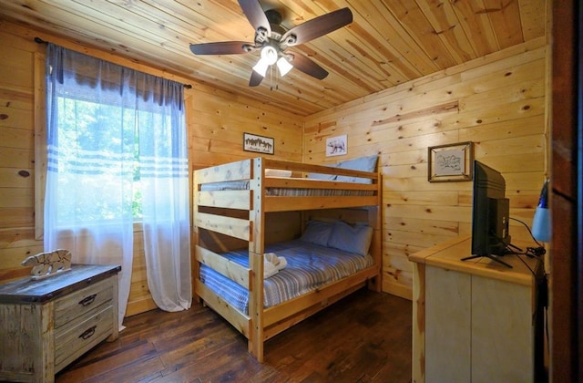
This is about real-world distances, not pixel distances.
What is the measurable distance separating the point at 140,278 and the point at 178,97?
179 cm

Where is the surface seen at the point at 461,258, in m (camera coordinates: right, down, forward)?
(0.80, 0.32, 1.13)

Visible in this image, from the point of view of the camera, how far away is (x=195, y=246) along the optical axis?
2.45 meters

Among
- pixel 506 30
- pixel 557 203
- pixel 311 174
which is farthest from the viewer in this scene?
pixel 311 174

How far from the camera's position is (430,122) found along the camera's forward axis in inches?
94.2

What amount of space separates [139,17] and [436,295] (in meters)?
2.45

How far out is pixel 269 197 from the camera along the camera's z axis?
5.45 ft

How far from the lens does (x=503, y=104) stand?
6.59ft

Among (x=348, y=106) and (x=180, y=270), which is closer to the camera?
(x=180, y=270)

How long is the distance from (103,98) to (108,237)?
3.80 ft

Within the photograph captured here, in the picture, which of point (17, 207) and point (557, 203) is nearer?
point (557, 203)

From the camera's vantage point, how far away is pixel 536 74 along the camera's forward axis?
1.85m

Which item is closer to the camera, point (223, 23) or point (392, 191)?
point (223, 23)

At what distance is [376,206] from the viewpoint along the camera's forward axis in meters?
2.75

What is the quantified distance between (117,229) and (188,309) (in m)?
0.98

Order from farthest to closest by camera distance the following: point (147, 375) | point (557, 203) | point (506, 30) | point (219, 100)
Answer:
point (219, 100)
point (506, 30)
point (147, 375)
point (557, 203)

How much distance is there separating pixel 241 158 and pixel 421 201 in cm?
209

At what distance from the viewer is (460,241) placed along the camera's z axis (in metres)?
1.57

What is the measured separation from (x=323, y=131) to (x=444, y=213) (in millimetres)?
1858

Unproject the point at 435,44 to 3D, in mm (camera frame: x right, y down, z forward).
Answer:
(1157, -1179, 1918)

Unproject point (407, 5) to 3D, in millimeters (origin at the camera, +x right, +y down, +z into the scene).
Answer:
(738, -1177, 1520)

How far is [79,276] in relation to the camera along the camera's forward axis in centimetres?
166

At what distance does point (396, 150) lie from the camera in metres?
2.63
